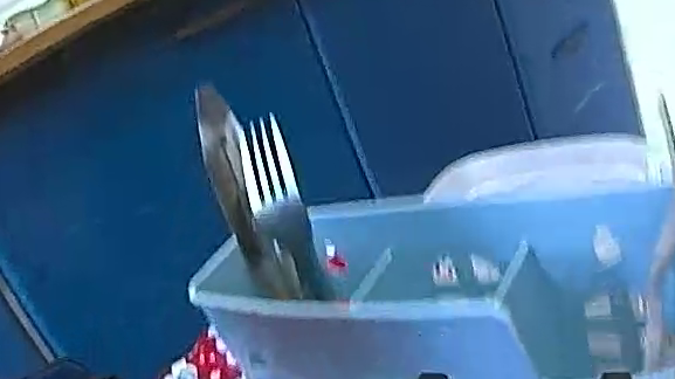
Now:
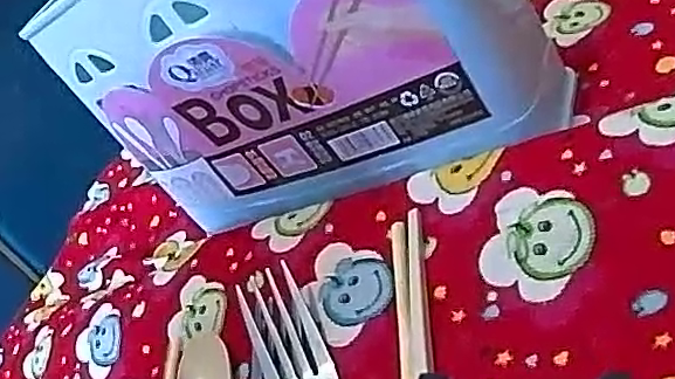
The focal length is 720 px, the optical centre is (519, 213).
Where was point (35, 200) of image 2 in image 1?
[94, 322]
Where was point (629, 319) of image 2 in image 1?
out of view
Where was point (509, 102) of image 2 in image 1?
out of view
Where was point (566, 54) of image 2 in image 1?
out of view
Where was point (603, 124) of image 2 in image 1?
out of view
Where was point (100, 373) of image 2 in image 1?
out of view
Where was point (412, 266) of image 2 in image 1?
out of view
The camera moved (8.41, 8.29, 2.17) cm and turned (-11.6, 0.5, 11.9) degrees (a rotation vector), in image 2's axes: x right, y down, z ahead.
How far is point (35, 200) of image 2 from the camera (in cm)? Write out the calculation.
Same point in image 1: (94, 322)
Lens distortion: too large to triangulate
Estimated depth ≈ 61.8 cm
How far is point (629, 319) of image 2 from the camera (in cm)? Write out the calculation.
Same point in image 1: out of view, so can't triangulate
Estimated depth ≈ 18.4 cm
